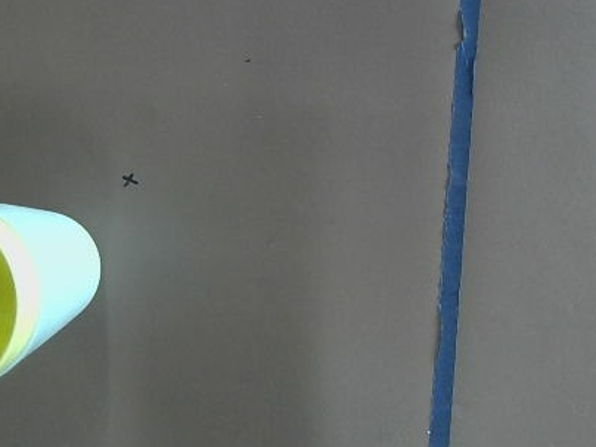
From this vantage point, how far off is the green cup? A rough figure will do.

30 centimetres

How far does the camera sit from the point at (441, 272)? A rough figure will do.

34 centimetres

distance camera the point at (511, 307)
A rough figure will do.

34 centimetres

